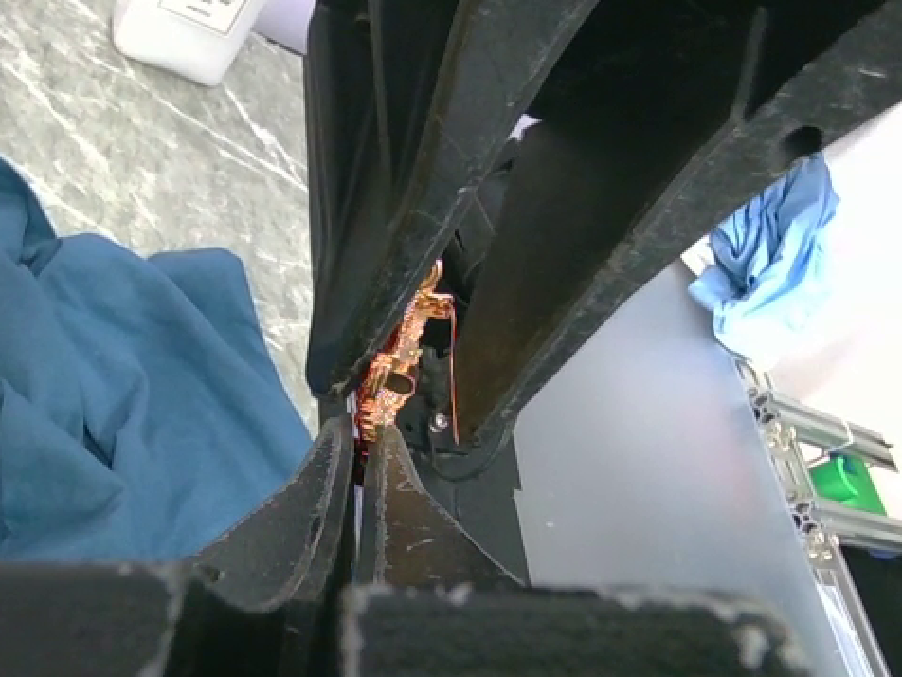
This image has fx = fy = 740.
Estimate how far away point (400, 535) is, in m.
0.089
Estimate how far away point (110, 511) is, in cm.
29.0
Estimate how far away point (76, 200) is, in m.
0.413
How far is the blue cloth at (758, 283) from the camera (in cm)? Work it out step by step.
True size ≈ 17.4 cm
Edge pixels: (713, 325), (834, 214)
Apparent size = √((834 − 713)² + (325 − 214)²) = 164 px
Depth = focal length × true size ÷ apparent size = 740 × 17.4 ÷ 164 = 78.5 cm
